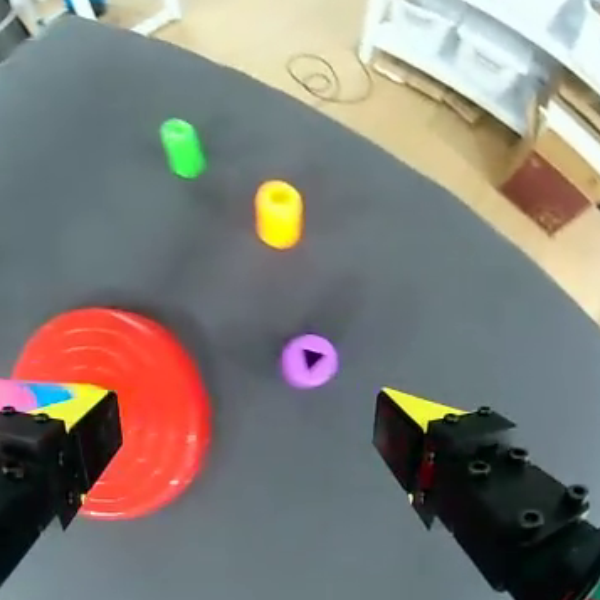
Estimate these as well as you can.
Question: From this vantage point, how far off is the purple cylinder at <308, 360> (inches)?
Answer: 8.5 inches

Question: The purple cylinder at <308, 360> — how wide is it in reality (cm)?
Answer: 3.5 centimetres

